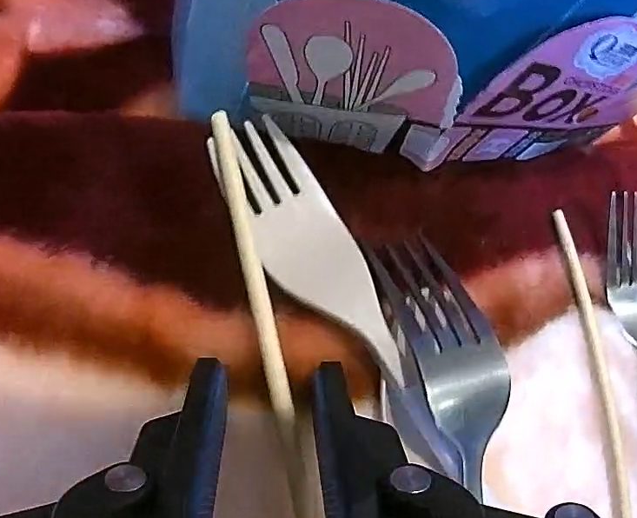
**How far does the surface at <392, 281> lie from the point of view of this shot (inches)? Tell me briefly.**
It's 5.6 inches away.

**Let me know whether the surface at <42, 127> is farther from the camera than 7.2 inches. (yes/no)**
no

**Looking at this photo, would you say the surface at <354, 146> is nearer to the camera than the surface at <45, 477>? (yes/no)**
no

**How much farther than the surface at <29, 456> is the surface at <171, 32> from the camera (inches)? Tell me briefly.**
2.4 inches more distance.

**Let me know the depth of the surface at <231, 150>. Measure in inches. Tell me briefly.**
Close to 5.3 inches.

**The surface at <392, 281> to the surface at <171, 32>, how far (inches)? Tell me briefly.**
4.3 inches

